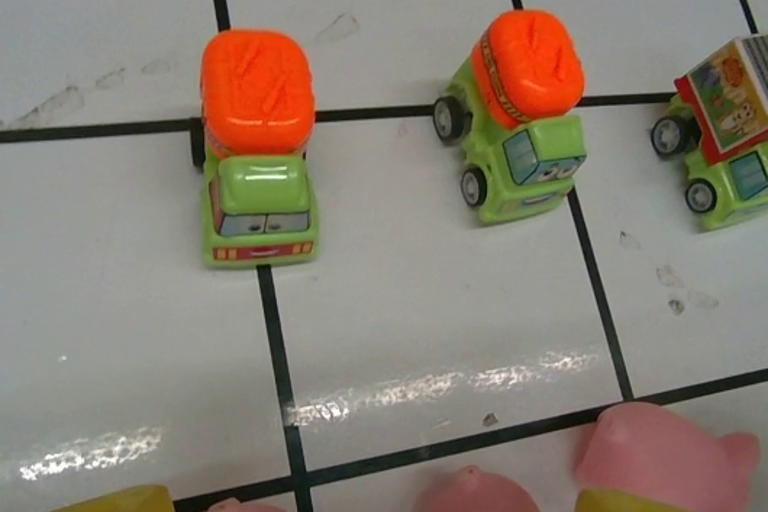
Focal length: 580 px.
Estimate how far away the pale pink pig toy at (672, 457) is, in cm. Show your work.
Physical span: about 4.2 cm
Endpoints: (591, 440), (750, 475)
Span in pixels = sqrt((750 - 591)^2 + (475 - 440)^2) = 163 px
Distance = focal length * physical span / span in pixels = 580 * 4.2 / 163 = 14.9 cm
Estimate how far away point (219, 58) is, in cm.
12.7
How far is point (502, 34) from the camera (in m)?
0.15
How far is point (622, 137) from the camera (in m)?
0.19
